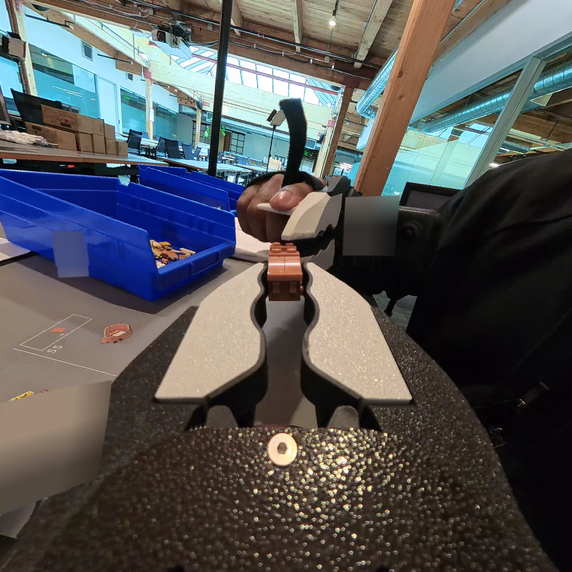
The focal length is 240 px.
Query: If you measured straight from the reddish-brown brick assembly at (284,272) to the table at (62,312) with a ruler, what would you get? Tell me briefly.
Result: Close to 29.8 centimetres.
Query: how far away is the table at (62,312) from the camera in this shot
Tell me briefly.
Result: That's 26.9 centimetres.
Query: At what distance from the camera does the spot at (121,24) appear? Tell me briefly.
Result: Looks like 441.0 centimetres.
